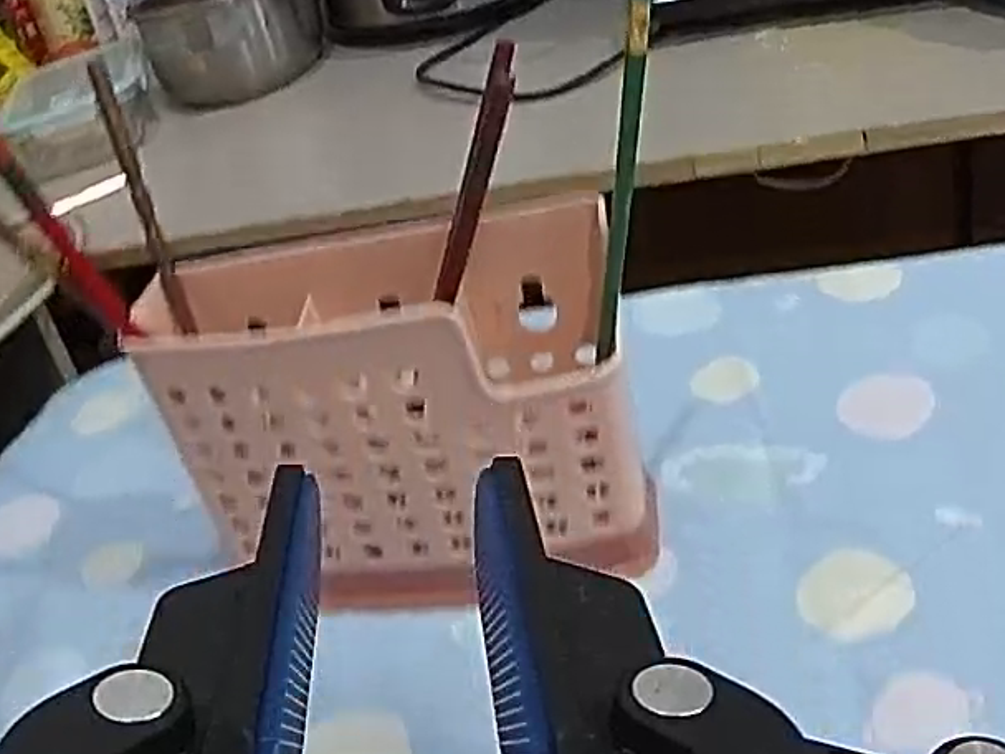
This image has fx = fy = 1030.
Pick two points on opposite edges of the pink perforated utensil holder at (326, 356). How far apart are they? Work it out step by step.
True size ≈ 15.7 cm
Edges: (358, 233), (421, 603)
Size in pixels = √((421 - 358)² + (603 - 233)²) = 375 px
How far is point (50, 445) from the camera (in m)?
0.594
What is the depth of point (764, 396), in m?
0.465
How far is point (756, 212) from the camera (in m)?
0.752
